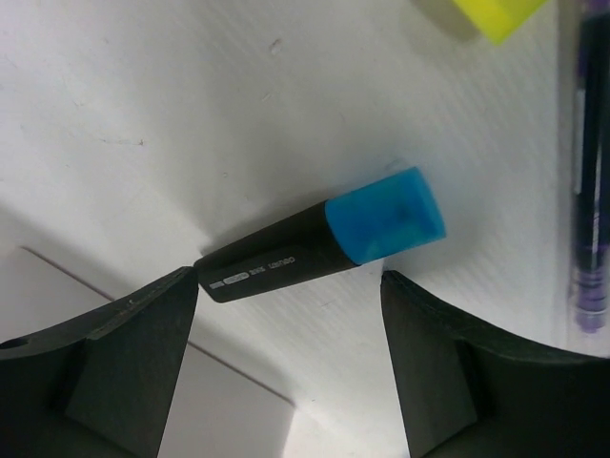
Splitting the picture with one vertical line so the dark pen at 593,191 and the blue cap at 386,218 land on different sides, which side gets the dark pen at 593,191: right or left?
Answer: Right.
If the blue cap at 386,218 were pushed directly away from the dark pen at 593,191, would it move to the right or left in the image?
Answer: Left.
